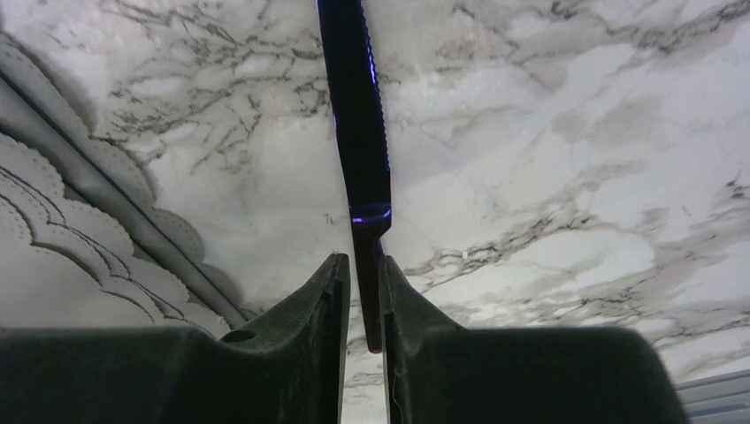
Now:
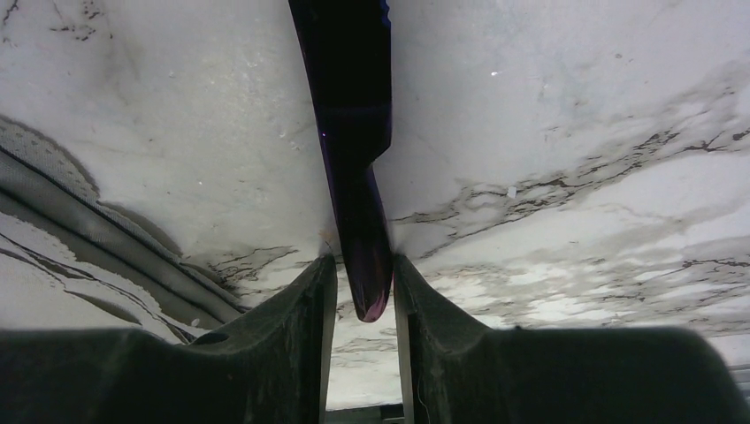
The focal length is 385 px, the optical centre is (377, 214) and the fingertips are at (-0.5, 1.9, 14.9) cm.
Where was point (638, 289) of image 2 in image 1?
[558, 322]
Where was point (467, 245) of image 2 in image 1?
[440, 290]
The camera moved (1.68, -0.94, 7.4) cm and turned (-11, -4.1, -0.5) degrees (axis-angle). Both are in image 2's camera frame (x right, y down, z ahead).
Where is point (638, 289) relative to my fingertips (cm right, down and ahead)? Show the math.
In image 1: (558, 322)
Lens distortion: small
With the camera's turn undone = (558, 322) rotated by (11, 4.1, 0.5) degrees = (585, 250)
Parallax in x = 585 - 638 = -53 px
Pixels from centre = 585 - 377 = 208 px
Depth = (focal length · move right - pixels from centre · move ahead) / parallax = (385 · 1.68 - 208 · 7.4) / (-53) = (646.8 - 1539.2) / (-53) = -892.4 / (-53) = 16.8 cm
Right of the camera = (x - centre x) · depth / focal length = (638 - 377) · 16.8 / 385 = 11.4 cm
Down from the camera = (y - centre y) · depth / focal length = (289 - 214) · 16.8 / 385 = 3.3 cm
Offset = (right, down, depth) - fingertips = (11.4, 3.3, 16.8) - (-0.5, 1.9, 14.9) = (11.9, 1.4, 1.9) cm
Between the fingers? no
